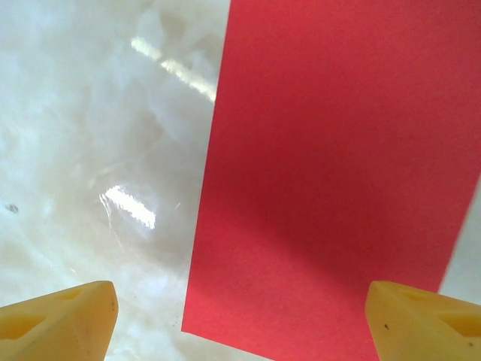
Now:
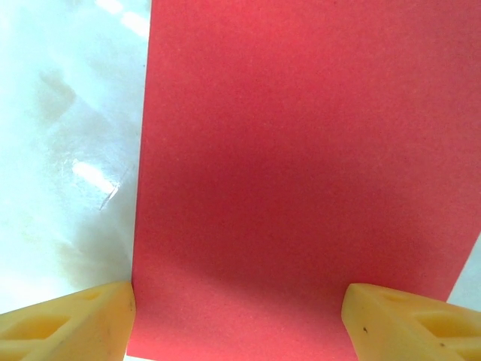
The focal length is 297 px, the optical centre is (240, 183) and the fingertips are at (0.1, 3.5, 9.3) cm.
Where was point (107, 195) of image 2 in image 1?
[176, 203]
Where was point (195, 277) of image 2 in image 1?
[242, 266]
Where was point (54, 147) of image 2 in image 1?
[144, 167]
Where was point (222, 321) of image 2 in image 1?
[262, 306]
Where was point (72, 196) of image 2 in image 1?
[152, 203]
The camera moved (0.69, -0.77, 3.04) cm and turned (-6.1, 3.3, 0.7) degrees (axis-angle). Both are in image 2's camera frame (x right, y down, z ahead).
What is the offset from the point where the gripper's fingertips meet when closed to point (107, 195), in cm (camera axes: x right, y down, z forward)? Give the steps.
Match in image 1: (176, 203)
Lens distortion: small
Corrected for the turn = (176, 203) rotated by (6.1, -3.3, -0.7) degrees = (158, 172)
Disparity in x = 158 - 107 = 51 px
Pixels from centre = 158 - 240 = -82 px
Depth = (focal length * move right - pixels from centre * move ahead) / disparity = (297 * 0.69 - (-82) * 3.04) / 51 = (204.93 - (-249.28)) / 51 = 454.21 / 51 = 8.9 cm
Right of the camera = (x - centre x) * depth / focal length = (107 - 240) * 8.9 / 297 = -4.0 cm
Down from the camera = (y - centre y) * depth / focal length = (195 - 183) * 8.9 / 297 = 0.4 cm
From the fingertips = (right, down, depth) - fingertips = (-4.0, 0.4, 8.9) - (0.1, 3.5, 9.3) = (-4.1, -3.1, -0.4) cm
If I closed now, would that point be between the fingertips? no
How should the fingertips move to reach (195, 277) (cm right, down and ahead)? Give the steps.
Match in image 1: (242, 266)
Lens distortion: small
Corrected for the turn = (242, 266) rotated by (6.1, -3.3, -0.7) degrees = (226, 233)
Disparity in y = 233 - 277 = -44 px
Pixels from centre = 233 - 183 = 50 px
Depth = (focal length * move down - pixels from centre * move ahead) / disparity = (297 * (-0.77) - 50 * 3.04) / (-44) = (-228.69 - 152) / (-44) = -380.69 / (-44) = 8.7 cm
Right of the camera = (x - centre x) * depth / focal length = (195 - 240) * 8.7 / 297 = -1.3 cm
Down from the camera = (y - centre y) * depth / focal length = (277 - 183) * 8.7 / 297 = 2.8 cm
From the fingertips = (right, down, depth) - fingertips = (-1.3, 2.8, 8.7) - (0.1, 3.5, 9.3) = (-1.4, -0.7, -0.6) cm
If I closed now, would that point be between the fingertips? maybe
